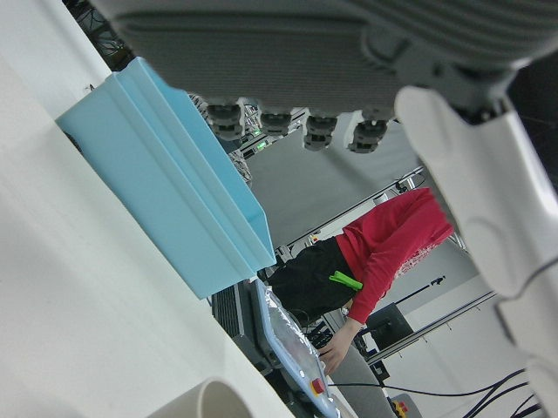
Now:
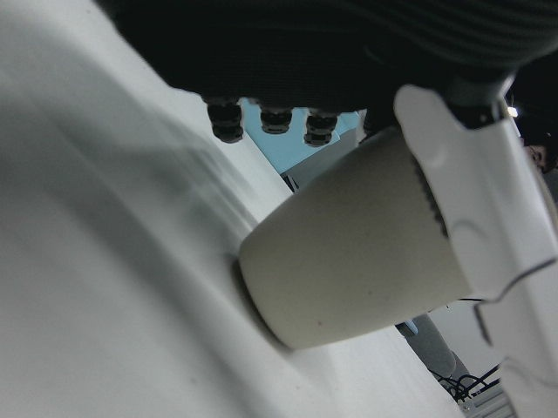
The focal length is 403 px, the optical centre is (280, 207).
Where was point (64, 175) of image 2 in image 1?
out of view
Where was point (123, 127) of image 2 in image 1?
out of view
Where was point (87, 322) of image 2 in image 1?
out of view
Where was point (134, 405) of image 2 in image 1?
out of view
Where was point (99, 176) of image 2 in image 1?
out of view
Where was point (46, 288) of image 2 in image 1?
out of view
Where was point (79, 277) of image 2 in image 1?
out of view
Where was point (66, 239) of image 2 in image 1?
out of view
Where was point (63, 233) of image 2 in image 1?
out of view
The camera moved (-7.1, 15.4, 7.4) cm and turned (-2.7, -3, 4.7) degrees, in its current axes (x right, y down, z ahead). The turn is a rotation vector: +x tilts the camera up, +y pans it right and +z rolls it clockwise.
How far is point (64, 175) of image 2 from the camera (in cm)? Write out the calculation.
Same point in image 1: out of view, so can't triangulate
Depth by eye: about 10.5 cm
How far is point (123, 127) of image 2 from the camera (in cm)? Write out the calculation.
Same point in image 1: out of view, so can't triangulate
Depth by eye: about 15.9 cm
